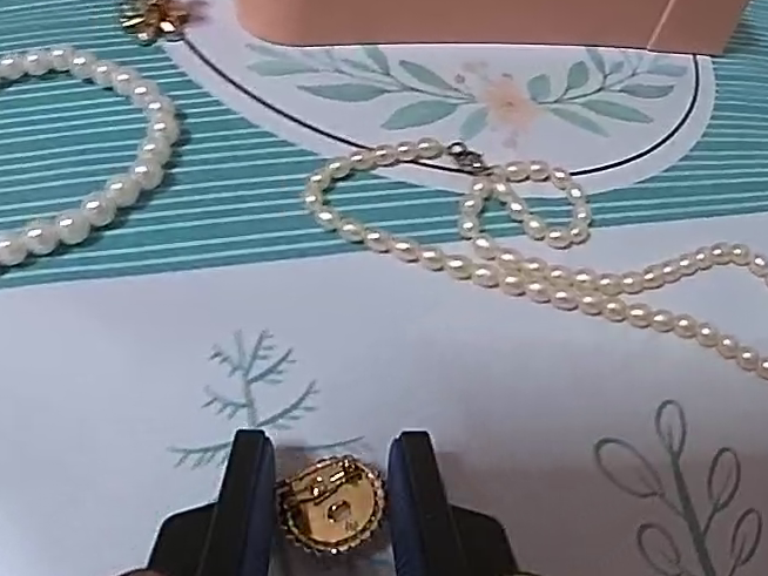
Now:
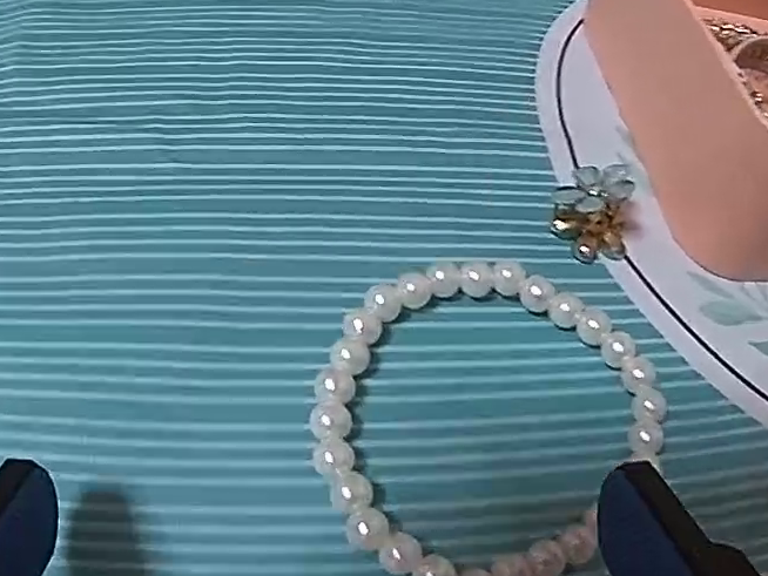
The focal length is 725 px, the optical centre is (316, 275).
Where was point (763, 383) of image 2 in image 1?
[308, 116]
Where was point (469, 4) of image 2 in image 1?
out of view
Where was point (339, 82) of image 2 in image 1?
out of view
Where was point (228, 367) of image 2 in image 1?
out of view
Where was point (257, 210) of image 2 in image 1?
out of view
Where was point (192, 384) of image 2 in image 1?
out of view
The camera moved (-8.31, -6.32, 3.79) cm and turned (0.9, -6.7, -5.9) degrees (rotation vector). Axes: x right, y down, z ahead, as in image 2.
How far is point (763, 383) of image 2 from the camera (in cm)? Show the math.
Same point in image 1: (308, 116)
Lens distortion: too large to triangulate
Depth ≈ 14.7 cm
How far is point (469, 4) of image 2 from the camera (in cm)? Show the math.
Same point in image 1: out of view, so can't triangulate
Depth ≈ 22.1 cm
